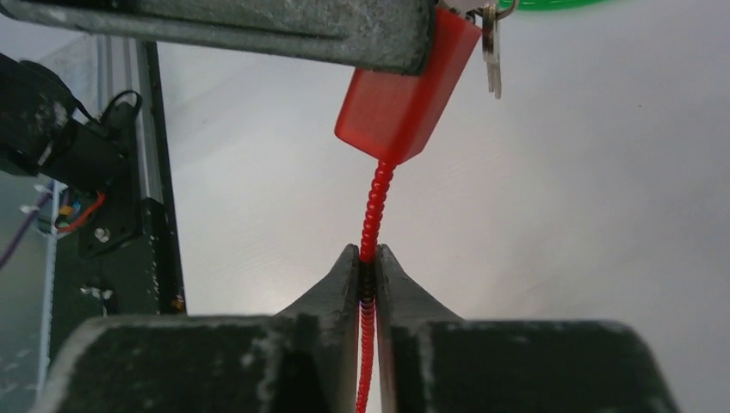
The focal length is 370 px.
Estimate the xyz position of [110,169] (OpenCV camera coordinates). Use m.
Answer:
(-0.275, -0.040, 0.392)

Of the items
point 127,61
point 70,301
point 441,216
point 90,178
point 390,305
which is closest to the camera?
point 390,305

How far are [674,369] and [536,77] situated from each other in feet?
0.773

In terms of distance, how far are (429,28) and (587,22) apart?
0.352 m

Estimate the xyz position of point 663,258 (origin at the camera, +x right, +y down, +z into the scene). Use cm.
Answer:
(19.2, 3.4, 23.9)

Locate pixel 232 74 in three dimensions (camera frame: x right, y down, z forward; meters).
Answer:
(-0.161, -0.157, 0.437)

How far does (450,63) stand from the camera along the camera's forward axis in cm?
6.9

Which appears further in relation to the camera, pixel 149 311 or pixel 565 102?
pixel 149 311

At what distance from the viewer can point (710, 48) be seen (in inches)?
11.29

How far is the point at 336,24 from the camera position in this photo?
2.52 inches

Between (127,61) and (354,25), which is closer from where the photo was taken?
(354,25)

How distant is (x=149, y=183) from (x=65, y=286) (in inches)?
5.04

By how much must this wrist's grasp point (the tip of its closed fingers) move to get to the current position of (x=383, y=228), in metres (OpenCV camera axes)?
(0.013, 0.000, 0.154)

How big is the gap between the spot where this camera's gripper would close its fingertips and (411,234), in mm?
149

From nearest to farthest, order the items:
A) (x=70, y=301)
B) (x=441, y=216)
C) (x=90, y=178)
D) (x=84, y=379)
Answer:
(x=84, y=379) → (x=441, y=216) → (x=70, y=301) → (x=90, y=178)

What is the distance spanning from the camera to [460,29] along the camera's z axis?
0.065 meters

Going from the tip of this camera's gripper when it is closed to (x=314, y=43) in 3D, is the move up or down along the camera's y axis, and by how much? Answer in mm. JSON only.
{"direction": "up", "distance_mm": 47}

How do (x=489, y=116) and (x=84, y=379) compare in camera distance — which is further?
(x=489, y=116)

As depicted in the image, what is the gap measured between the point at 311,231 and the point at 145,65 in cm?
37.5

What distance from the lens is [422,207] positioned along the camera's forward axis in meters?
0.301

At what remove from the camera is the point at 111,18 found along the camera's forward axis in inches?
2.79

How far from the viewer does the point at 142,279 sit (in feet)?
1.135

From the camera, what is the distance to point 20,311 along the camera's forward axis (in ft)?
1.223

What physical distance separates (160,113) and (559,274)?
1.502 ft

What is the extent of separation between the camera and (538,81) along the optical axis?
31.8 cm

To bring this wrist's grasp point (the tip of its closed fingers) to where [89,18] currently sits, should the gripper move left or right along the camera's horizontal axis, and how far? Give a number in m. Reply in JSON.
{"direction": "left", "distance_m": 0.053}
